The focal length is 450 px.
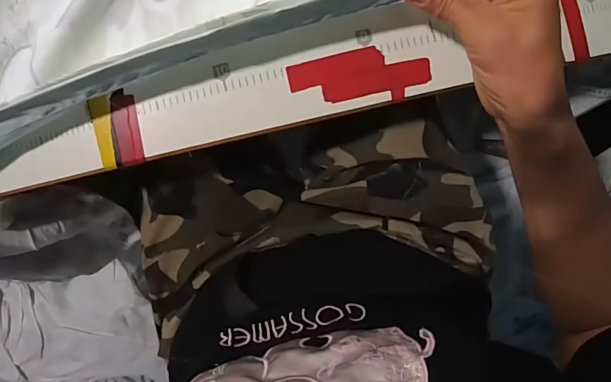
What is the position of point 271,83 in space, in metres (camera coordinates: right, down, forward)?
(-0.023, -0.072, 0.295)

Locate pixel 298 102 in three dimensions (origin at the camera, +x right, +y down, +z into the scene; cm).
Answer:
(-0.4, -5.9, 29.7)

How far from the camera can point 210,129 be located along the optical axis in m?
0.298

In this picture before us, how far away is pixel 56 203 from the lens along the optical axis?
371mm

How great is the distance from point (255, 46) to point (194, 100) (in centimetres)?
5.5

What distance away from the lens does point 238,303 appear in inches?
14.68

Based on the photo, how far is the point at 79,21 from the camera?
10.30 inches

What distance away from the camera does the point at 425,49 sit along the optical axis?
29.3 centimetres

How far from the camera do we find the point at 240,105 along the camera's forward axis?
0.295 metres

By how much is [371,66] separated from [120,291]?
0.535 m

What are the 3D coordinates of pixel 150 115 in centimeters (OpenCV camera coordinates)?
(-10.7, -5.0, 29.5)

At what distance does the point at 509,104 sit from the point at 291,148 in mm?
337

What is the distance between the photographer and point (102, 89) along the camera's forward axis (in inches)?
9.62

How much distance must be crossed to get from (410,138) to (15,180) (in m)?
0.356

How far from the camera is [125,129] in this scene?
0.970 ft

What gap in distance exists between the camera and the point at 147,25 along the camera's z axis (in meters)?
0.281

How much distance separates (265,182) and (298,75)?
24.9 cm
